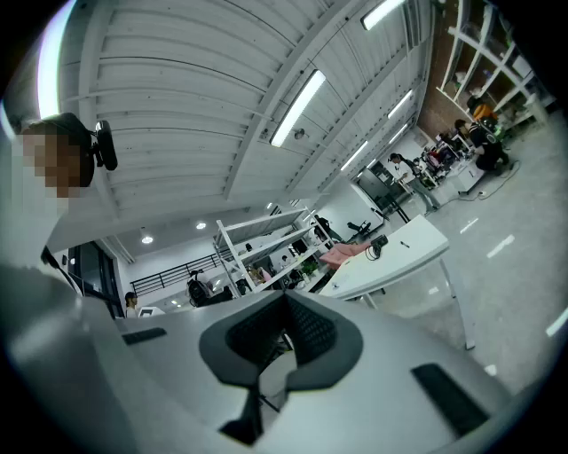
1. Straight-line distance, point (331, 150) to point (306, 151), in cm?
102.6 centimetres.
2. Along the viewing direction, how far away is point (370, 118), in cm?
288.5 centimetres.
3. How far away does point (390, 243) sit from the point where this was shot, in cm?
76.0 centimetres.
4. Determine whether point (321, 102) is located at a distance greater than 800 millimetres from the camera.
Yes.
